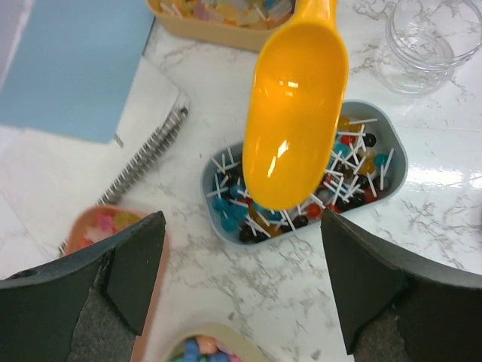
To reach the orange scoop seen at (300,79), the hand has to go right.
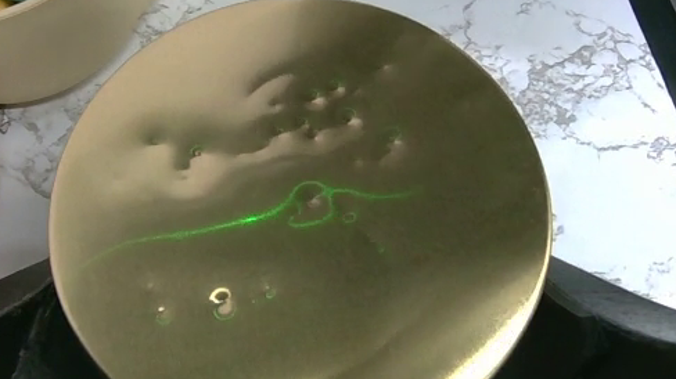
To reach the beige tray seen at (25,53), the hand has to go left.
